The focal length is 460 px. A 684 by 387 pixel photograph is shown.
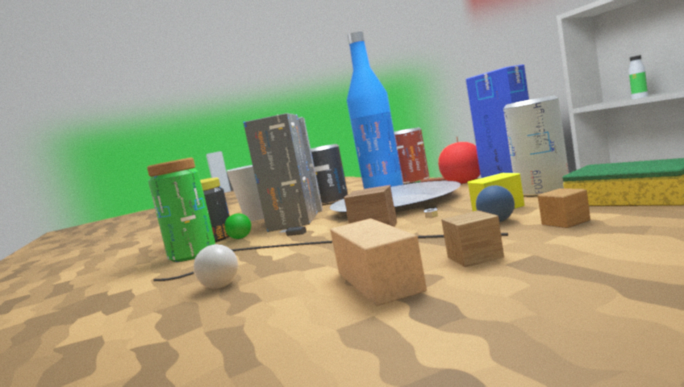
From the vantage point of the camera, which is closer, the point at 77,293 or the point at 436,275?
the point at 436,275

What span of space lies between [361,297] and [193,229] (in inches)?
13.19

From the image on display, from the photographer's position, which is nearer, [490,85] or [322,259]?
[322,259]

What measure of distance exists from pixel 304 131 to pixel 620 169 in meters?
0.48

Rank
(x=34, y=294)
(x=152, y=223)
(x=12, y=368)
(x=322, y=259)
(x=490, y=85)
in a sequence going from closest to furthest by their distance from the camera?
(x=12, y=368)
(x=322, y=259)
(x=34, y=294)
(x=490, y=85)
(x=152, y=223)

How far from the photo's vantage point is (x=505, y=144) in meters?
0.70

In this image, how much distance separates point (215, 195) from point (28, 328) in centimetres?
31.1

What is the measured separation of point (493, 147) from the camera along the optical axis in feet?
2.39

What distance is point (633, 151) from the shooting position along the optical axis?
155.9cm

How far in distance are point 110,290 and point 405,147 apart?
23.42 inches

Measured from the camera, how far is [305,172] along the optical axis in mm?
746

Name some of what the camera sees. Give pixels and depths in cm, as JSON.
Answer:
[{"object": "can", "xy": [536, 144], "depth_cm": 56.9}, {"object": "ball", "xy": [215, 266], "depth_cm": 43.4}, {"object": "sponge", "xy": [631, 183], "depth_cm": 45.2}, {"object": "box", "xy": [379, 260], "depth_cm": 32.6}]

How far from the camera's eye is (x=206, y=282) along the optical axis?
0.44 metres

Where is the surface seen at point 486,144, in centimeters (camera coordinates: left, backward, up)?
(-23.3, -74.0, 7.9)

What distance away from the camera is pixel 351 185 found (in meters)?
1.14

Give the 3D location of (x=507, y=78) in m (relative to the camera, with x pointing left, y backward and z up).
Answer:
(-0.242, -0.672, 0.168)

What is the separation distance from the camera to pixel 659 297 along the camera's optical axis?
0.856ft

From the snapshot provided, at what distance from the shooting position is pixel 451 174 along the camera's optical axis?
785 mm
